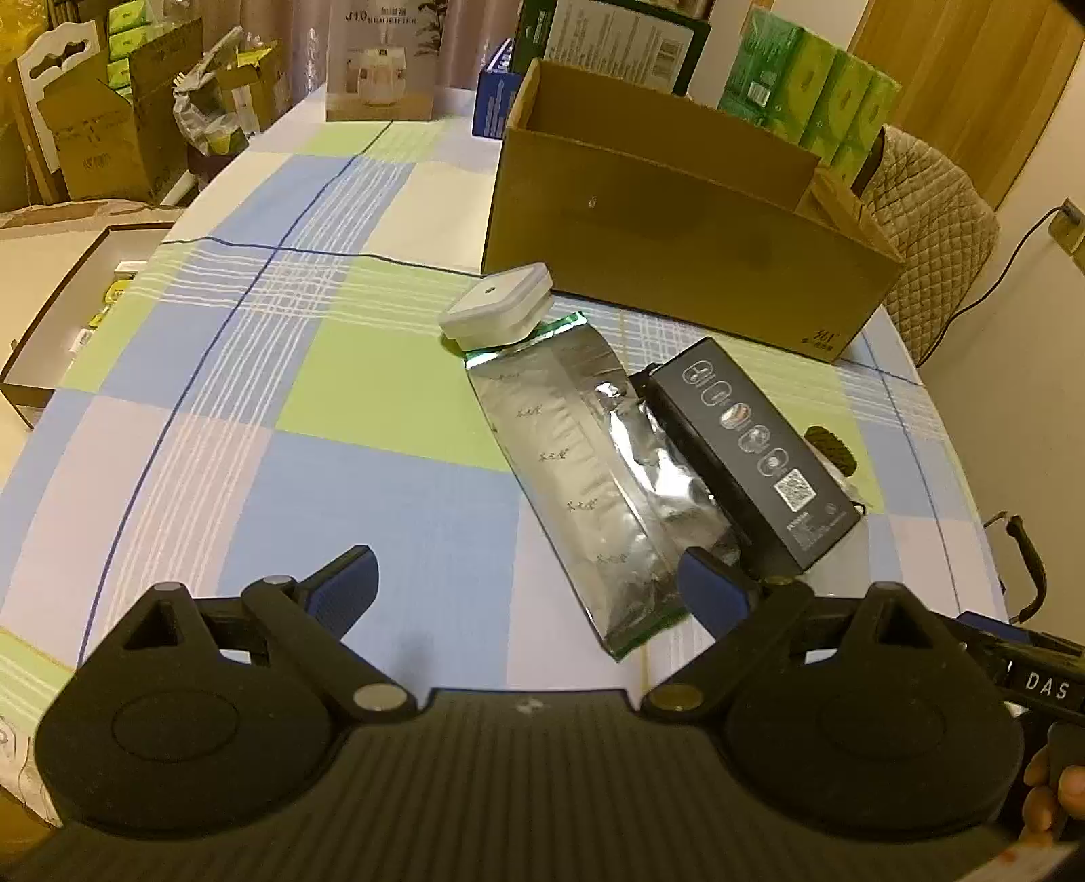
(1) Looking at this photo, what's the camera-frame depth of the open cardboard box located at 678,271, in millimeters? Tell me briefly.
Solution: Somewhere near 354 mm.
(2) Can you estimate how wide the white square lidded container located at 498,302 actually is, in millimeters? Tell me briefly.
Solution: 74 mm
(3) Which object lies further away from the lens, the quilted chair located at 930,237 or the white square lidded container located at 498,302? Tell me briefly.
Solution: It's the quilted chair.
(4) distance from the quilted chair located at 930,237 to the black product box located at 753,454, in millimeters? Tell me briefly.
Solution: Just about 860 mm.
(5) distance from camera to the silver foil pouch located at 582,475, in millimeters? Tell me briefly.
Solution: Roughly 251 mm.
